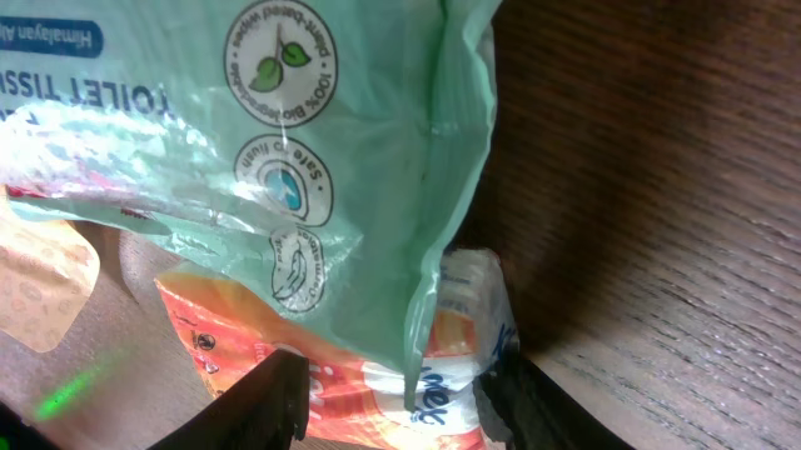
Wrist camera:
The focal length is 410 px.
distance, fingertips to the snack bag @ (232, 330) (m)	0.038
